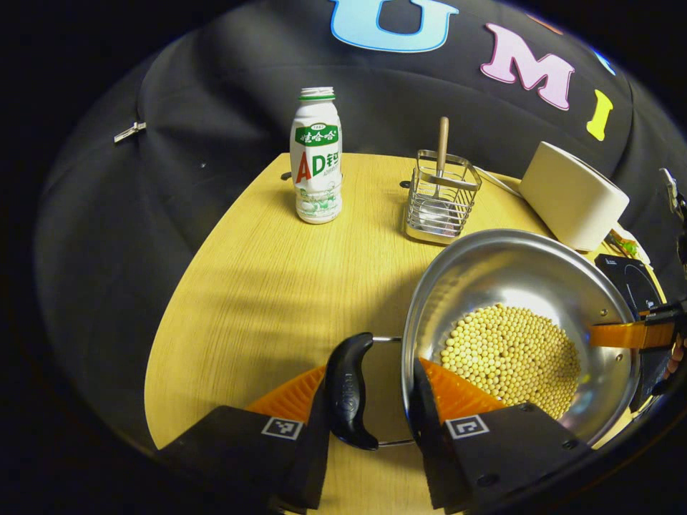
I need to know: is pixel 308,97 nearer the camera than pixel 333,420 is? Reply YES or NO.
NO

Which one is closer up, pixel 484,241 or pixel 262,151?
Pixel 484,241

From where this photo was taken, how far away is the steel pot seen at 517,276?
19.1 cm

